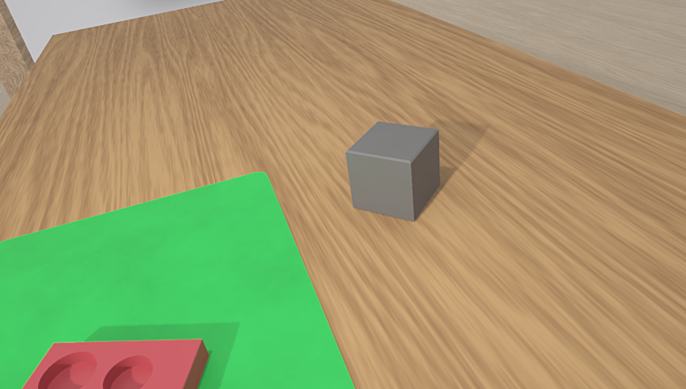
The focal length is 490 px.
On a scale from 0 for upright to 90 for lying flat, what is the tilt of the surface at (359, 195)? roughly 0 degrees
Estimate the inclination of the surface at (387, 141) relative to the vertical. roughly 90 degrees
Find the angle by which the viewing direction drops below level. roughly 33 degrees
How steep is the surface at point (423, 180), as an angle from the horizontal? roughly 90 degrees
